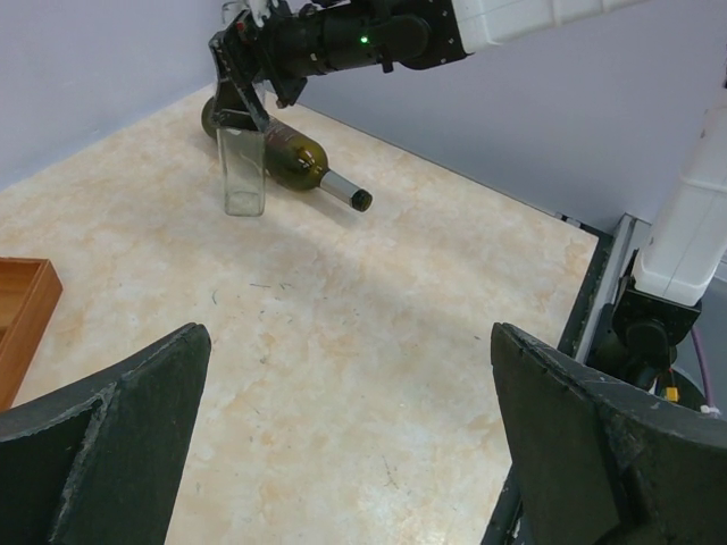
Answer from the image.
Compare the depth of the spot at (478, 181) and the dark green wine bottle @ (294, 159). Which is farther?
spot at (478, 181)

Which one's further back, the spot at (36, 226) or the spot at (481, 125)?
spot at (481, 125)

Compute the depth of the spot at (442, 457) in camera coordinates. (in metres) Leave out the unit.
0.473

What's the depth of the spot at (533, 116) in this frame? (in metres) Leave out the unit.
0.752

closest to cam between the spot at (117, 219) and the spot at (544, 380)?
spot at (544, 380)

